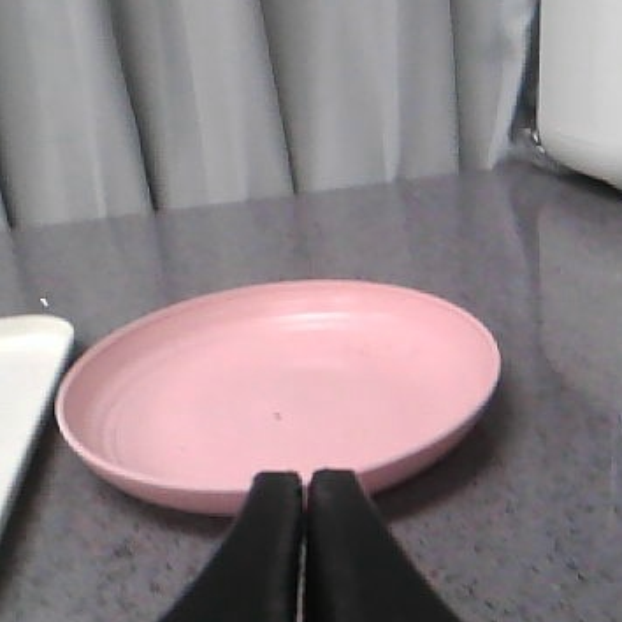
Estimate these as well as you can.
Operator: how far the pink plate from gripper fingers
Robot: 311mm, roughly.
